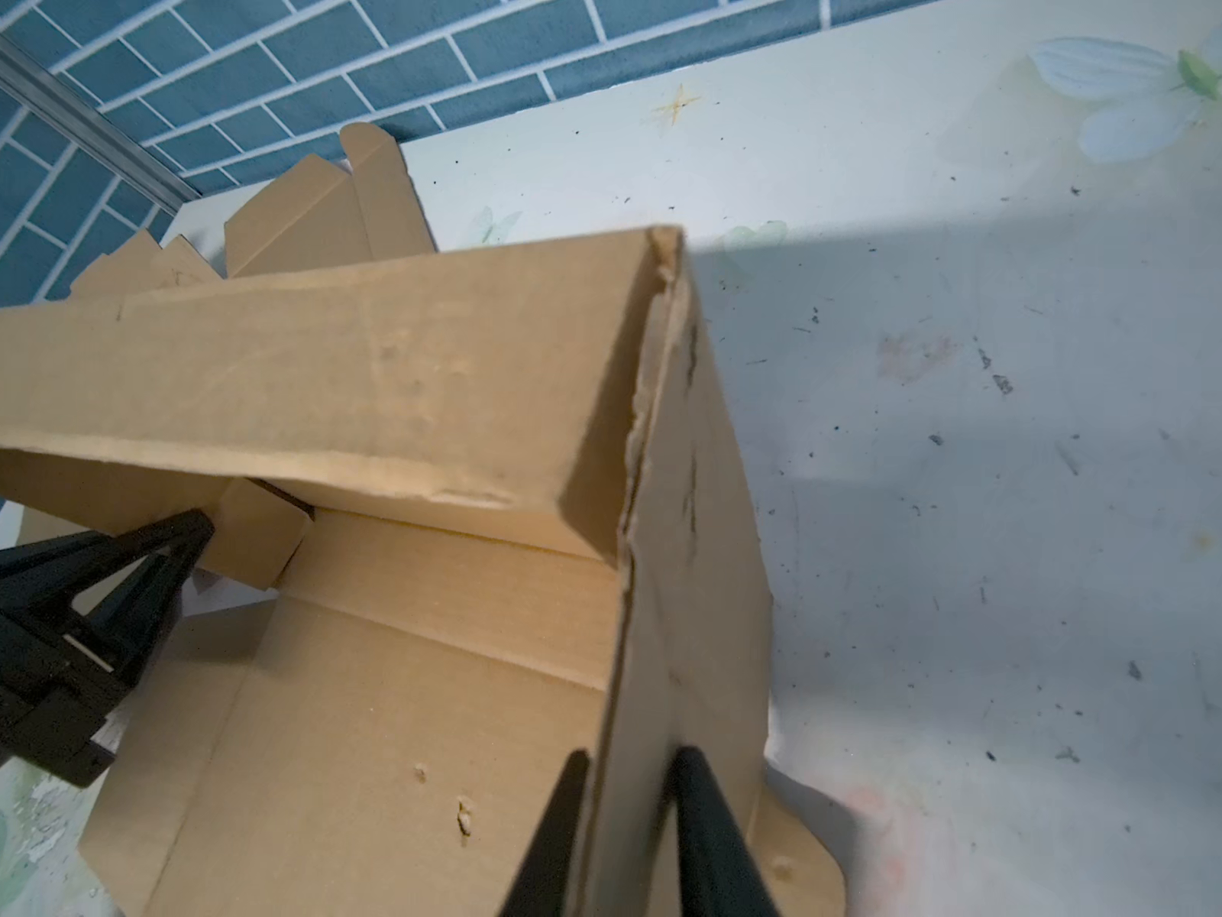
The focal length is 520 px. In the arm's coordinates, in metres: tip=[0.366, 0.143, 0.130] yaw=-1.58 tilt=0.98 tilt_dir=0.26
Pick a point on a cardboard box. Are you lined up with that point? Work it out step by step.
Cardboard box: at (439, 657)
Going straight down, the gripper lands at: (741, 766)
Error right in the image ≈ -0.137 m
Error up in the image ≈ 0.044 m
Image right, in the arm's axes = (cos(yaw), sin(yaw)) = (cos(-1.58), sin(-1.58)) = (-0.009, -1.000)
Image up, in the arm's axes = (-sin(yaw), cos(yaw)) = (1.000, -0.009)
Move = error right × image right + error up × image up = -0.137 × (-0.009, -1.000) + 0.044 × (1.000, -0.009) = (0.045, 0.137) m
New position = tip + move = (0.366, 0.143) + (0.045, 0.137) = (0.411, 0.280) m
Length of the move = √(0.045² + 0.137²) = 0.144 m
Lined up (within 0.02 m)? 0.144 ≥ 0.02, so no
